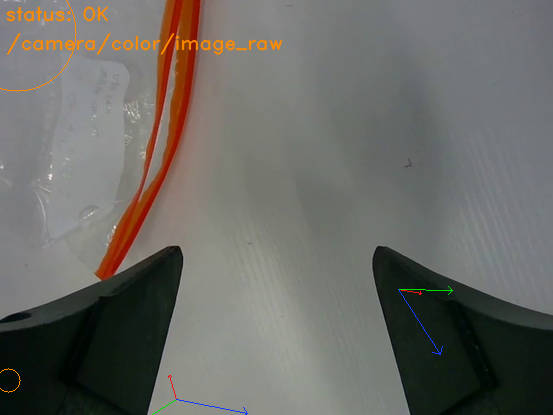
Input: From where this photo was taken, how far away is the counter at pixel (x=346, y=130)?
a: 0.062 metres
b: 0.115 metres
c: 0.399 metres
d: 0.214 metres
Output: d
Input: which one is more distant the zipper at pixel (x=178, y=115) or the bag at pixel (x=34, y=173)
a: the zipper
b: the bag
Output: b
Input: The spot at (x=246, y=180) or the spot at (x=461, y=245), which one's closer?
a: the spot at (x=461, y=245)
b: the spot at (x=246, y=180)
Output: a
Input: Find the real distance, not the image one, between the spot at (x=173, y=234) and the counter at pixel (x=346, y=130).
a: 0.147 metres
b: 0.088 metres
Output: a
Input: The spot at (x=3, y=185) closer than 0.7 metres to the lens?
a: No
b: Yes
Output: b
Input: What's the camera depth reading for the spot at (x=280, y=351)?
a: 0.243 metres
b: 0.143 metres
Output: a
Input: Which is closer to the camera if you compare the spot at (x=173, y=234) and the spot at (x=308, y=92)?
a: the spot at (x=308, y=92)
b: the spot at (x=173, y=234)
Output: a
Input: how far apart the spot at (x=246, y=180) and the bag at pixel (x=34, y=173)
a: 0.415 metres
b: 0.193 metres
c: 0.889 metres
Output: b
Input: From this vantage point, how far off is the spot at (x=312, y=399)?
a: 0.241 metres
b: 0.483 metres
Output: a
